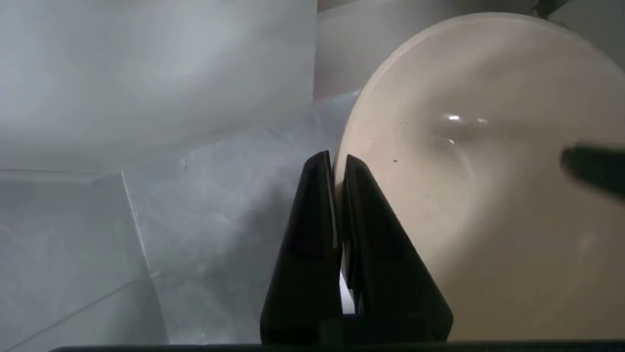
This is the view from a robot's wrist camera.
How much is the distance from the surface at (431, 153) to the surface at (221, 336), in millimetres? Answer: 713 mm
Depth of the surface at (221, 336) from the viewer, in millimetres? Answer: 720 mm
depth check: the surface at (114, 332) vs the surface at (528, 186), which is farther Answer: the surface at (114, 332)
